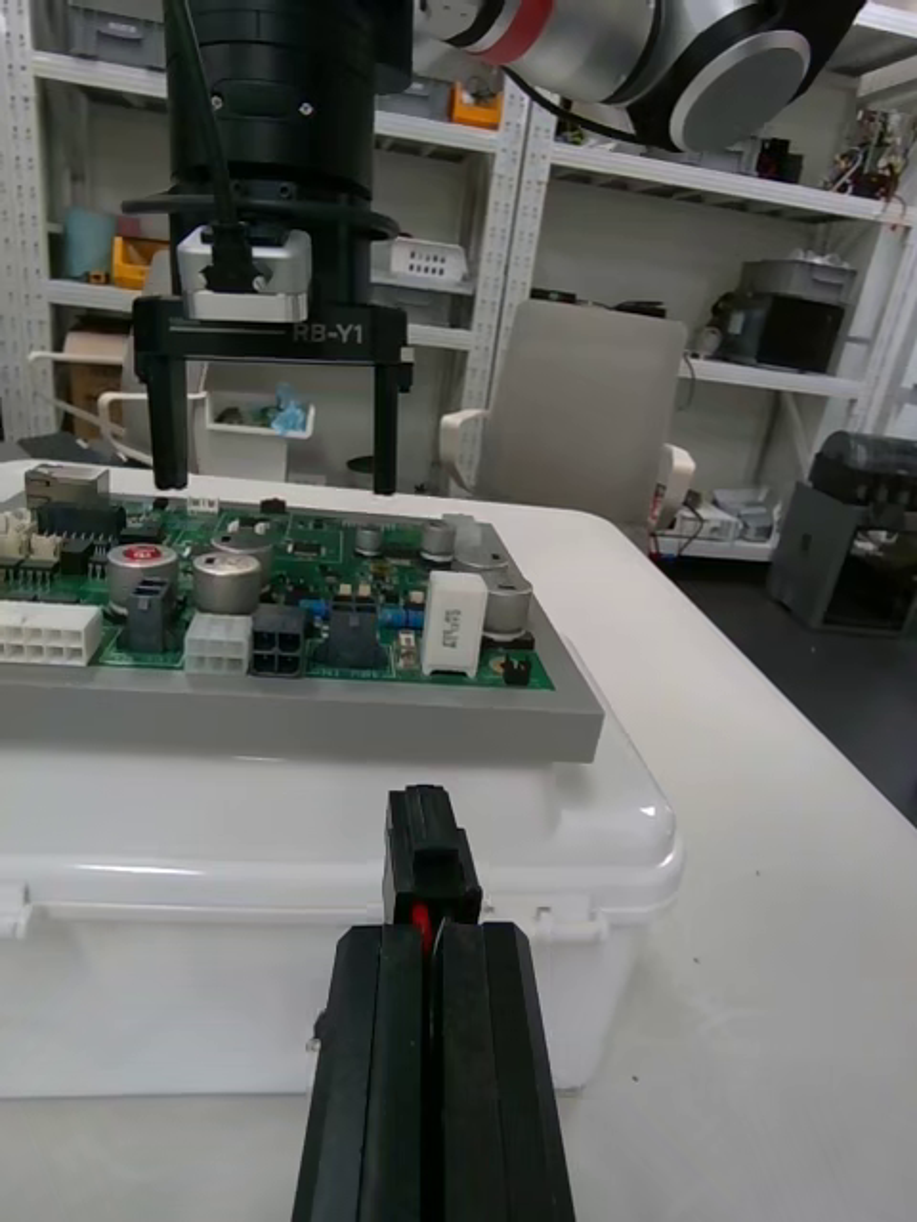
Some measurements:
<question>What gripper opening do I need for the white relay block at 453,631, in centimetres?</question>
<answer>About 1.4cm.</answer>
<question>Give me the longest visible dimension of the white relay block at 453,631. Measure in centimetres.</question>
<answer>2.4cm.</answer>
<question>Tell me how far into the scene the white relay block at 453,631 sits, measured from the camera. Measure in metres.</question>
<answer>Somewhere near 0.184m.</answer>
